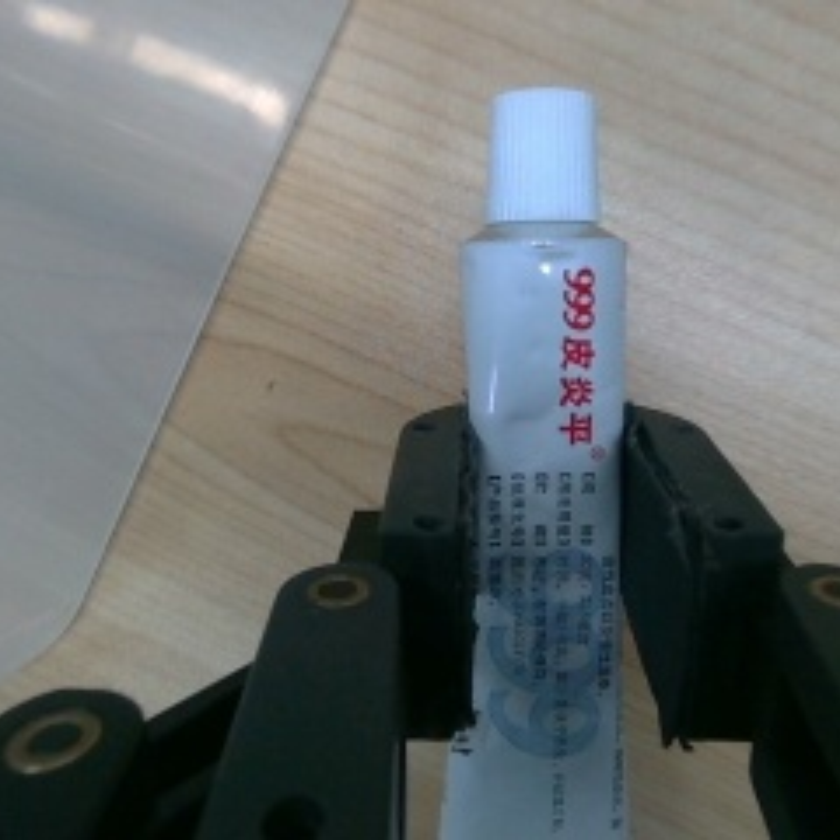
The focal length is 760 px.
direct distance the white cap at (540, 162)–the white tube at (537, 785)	7 cm
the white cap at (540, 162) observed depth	9 cm
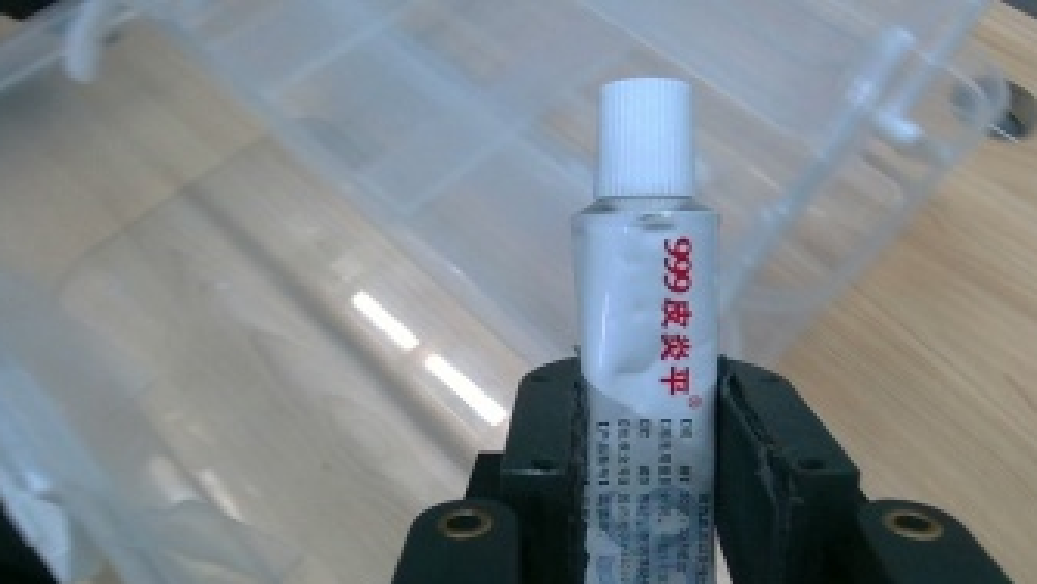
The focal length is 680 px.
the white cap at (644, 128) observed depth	9 cm
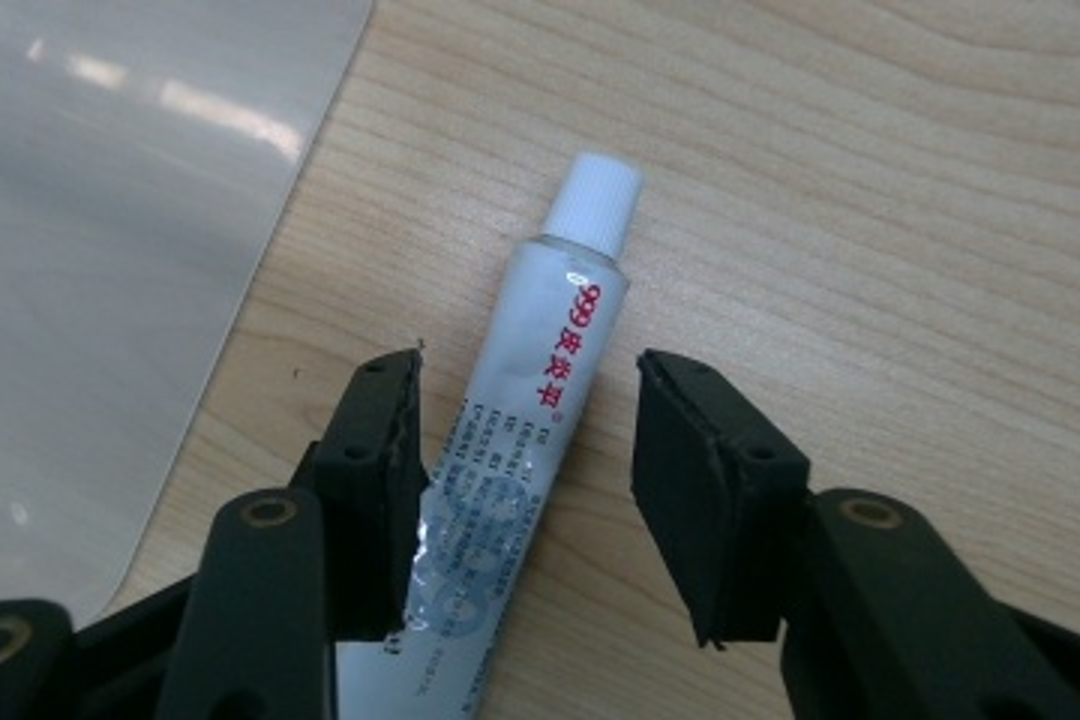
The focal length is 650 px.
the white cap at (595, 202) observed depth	11 cm
